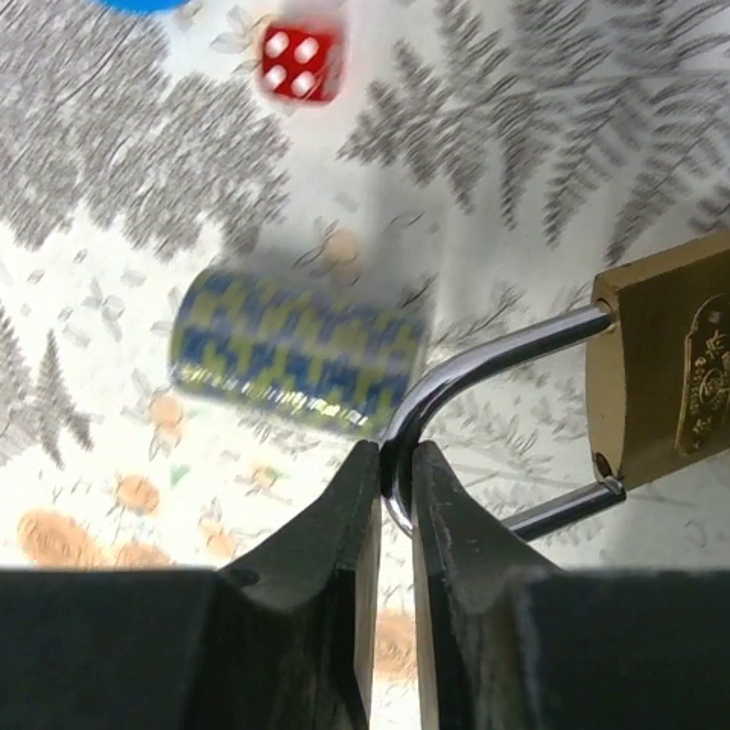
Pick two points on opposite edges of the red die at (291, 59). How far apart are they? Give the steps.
True span ≈ 2.0 cm
Edge pixels: (261, 57), (341, 63)
Span in the image = √((341 - 261)² + (63 - 57)²) = 80 px
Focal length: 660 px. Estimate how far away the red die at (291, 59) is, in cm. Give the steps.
Depth = focal length · true span / span in the image = 660 · 2.0 / 80 = 16.5 cm
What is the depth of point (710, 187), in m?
0.170
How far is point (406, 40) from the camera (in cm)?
17.0
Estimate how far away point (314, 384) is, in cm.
17.4
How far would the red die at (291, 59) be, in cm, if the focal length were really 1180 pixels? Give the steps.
Depth = focal length · true span / span in the image = 1180 · 2.0 / 80 = 29.5 cm
